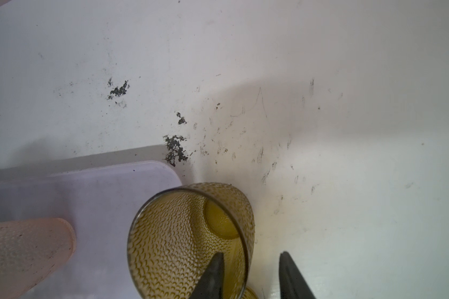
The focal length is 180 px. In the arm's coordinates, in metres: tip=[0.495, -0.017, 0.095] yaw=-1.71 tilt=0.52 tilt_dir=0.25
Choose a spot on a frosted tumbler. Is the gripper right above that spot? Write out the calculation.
Frosted tumbler: pixel (37, 237)
Spot straight below the gripper: (249, 260)
Gap right in the picture ≈ -0.215 m
Gap up in the picture ≈ -0.020 m (measured in the arm's xy plane; from this camera angle, the point appears above the landing spot)
Picture right, in the arm's axes = (cos(yaw), sin(yaw)) = (cos(-1.71), sin(-1.71)) = (-0.139, -0.990)
Picture up, in the arm's axes = (-sin(yaw), cos(yaw)) = (0.990, -0.139)
Move = gap right * picture right + gap up * picture up = -0.215 * (-0.139, -0.990) + (-0.020) * (0.990, -0.139) = (0.010, 0.216) m
Target = tip + move = (0.495, -0.017) + (0.010, 0.216) = (0.505, 0.199) m
Distance to move = sqrt(0.010^2 + 0.216^2) = 0.216 m
Lined up (within 0.02 m)? 0.216 >= 0.02, so no
